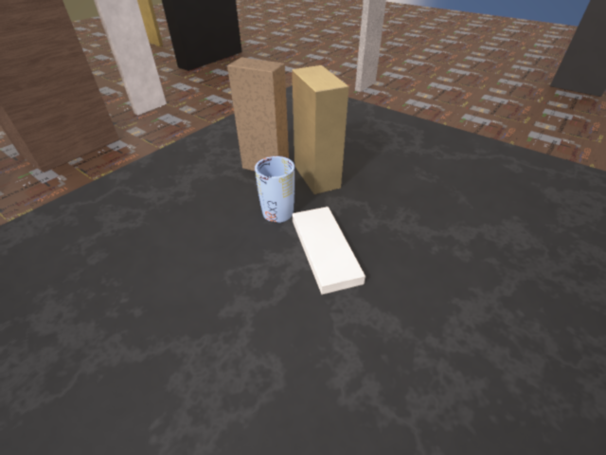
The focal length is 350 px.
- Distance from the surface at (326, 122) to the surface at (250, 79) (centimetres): 10.8
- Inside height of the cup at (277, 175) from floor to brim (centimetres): 6.5
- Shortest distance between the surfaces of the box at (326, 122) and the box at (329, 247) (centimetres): 4.6
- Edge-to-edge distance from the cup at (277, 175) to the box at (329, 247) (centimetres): 0.7
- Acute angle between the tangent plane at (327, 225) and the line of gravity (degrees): 90
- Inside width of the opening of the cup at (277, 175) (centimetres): 4.1
